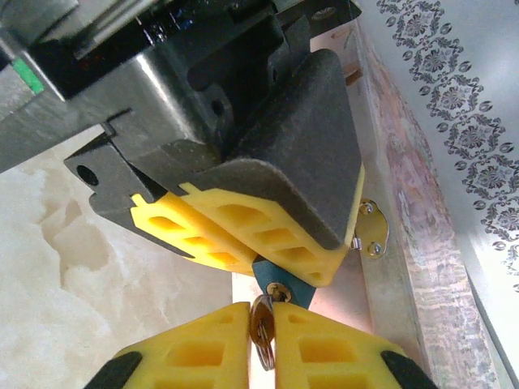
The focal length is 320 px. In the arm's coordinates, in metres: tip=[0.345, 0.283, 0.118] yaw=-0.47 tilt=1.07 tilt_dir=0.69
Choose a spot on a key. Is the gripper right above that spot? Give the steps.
Key: pixel (262, 312)
Where the gripper would land: (143, 339)
Error right in the picture ≈ -0.004 m
Error up in the picture ≈ 0.000 m
Picture right, in the arm's axes = (cos(yaw), sin(yaw)) = (cos(-0.47), sin(-0.47)) = (0.892, -0.453)
Picture up, in the arm's axes = (-sin(yaw), cos(yaw)) = (0.453, 0.892)
Move = error right * picture right + error up * picture up = -0.004 * (0.892, -0.453) + 0.000 * (0.453, 0.892) = (-0.004, 0.002) m
Target = tip + move = (0.345, 0.283) + (-0.004, 0.002) = (0.341, 0.285) m
Length of the move = sqrt((-0.004)^2 + 0.002^2) = 0.004 m
Lined up (within 0.02 m)? 0.004 < 0.02, so yes
